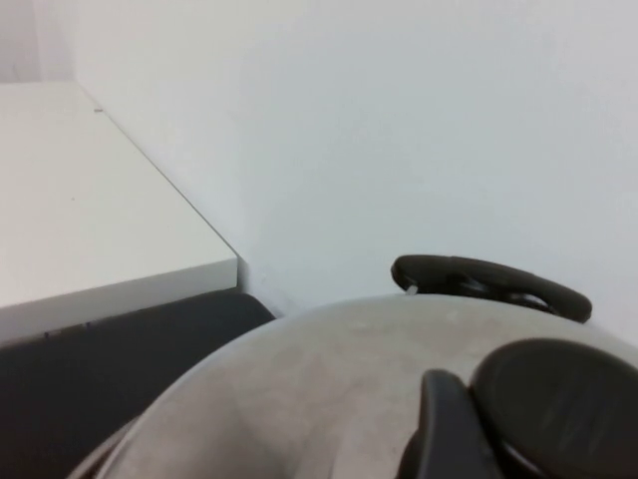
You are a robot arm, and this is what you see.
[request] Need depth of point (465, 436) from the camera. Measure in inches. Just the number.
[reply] 3.5
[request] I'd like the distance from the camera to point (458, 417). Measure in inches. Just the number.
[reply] 3.7
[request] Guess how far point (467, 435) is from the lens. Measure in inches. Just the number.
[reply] 3.5
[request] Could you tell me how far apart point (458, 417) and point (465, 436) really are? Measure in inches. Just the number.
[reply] 0.2
